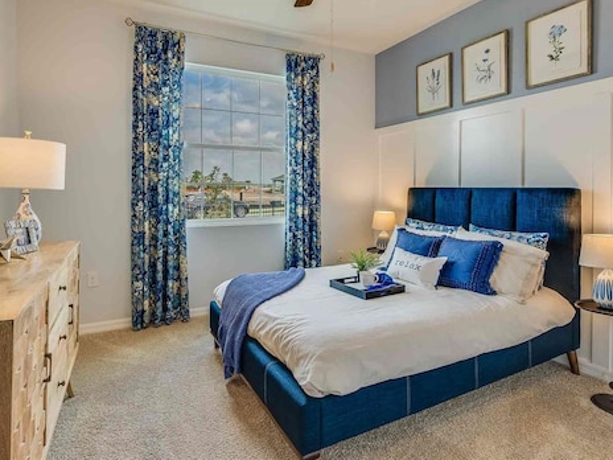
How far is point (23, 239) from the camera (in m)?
2.21
